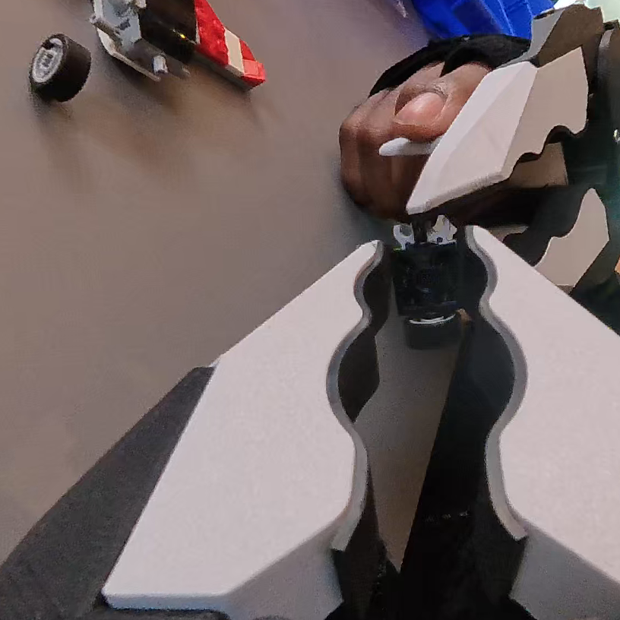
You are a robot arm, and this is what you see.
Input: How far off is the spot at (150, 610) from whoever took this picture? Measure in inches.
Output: 2.7
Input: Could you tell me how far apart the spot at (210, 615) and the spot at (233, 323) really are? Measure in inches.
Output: 4.9
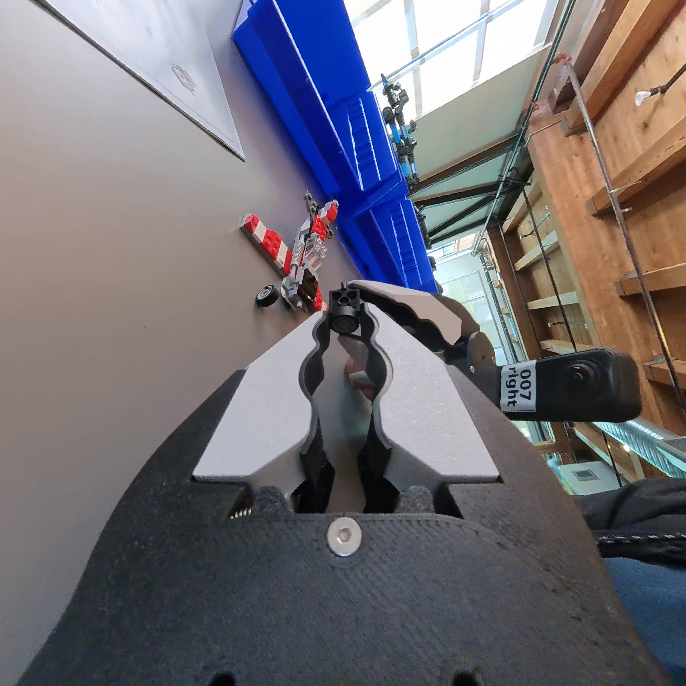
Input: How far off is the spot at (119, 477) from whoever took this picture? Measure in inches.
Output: 3.6
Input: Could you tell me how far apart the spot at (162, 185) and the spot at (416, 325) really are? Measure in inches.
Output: 6.3
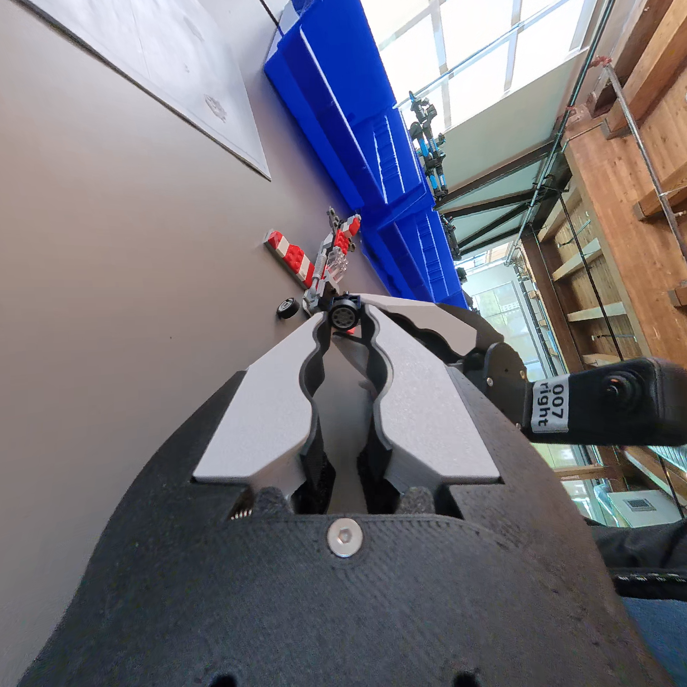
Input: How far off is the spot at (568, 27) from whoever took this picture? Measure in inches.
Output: 116.2
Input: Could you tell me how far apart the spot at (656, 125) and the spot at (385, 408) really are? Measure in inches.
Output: 224.3
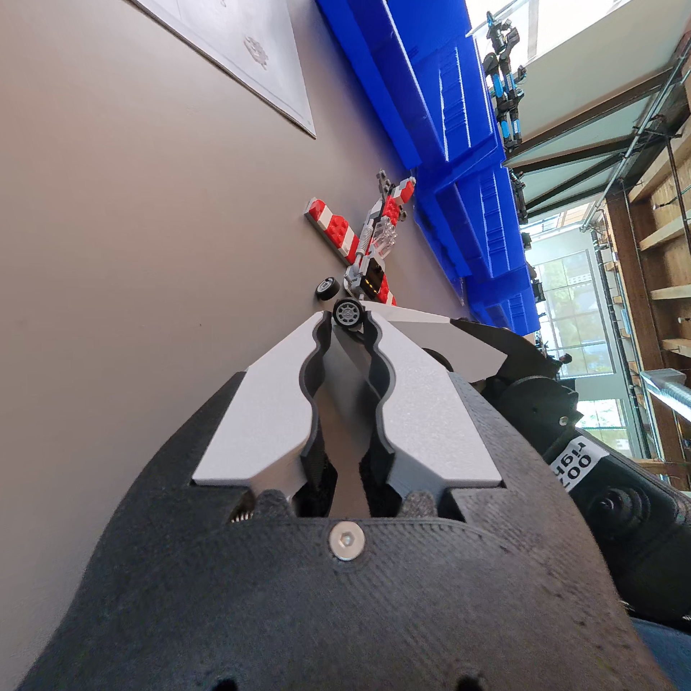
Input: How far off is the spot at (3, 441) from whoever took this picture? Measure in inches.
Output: 2.7
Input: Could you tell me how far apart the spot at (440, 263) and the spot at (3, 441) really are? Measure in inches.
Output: 16.9
